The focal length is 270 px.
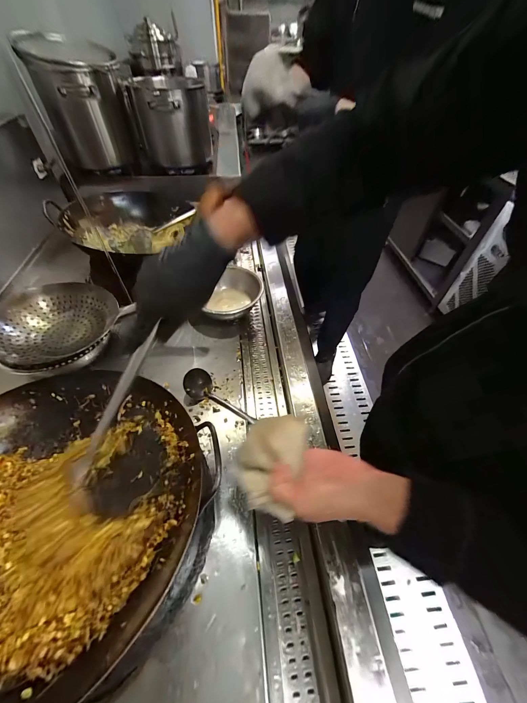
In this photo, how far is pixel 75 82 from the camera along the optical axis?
0.842 meters

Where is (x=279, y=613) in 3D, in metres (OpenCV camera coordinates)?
(0.025, 0.396, 0.414)

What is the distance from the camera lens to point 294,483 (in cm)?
28.5

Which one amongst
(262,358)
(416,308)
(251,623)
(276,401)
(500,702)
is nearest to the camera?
(251,623)

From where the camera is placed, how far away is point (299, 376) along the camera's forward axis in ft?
2.046

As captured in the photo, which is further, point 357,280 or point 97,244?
point 357,280

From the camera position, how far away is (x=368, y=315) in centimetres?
194.2

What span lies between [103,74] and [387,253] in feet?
5.614

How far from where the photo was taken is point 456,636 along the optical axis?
1.669 ft

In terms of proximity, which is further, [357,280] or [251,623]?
[357,280]

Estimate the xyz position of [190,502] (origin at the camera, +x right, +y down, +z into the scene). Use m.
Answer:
(-0.095, 0.197, 0.358)

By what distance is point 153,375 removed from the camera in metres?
0.639

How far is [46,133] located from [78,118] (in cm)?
11.4

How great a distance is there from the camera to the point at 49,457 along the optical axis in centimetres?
44.8

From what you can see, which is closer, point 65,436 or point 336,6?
point 65,436

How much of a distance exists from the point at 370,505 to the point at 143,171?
56.45 inches

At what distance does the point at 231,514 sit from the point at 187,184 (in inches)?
46.61

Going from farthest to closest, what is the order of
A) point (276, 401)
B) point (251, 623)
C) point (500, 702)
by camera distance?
1. point (500, 702)
2. point (276, 401)
3. point (251, 623)

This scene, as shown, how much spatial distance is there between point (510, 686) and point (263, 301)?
55.93 inches

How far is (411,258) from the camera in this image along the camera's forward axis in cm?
198.9

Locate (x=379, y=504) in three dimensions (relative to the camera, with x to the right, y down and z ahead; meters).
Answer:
(0.117, 0.154, 0.273)

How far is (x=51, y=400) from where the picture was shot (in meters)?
0.462

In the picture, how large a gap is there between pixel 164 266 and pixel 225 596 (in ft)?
1.583
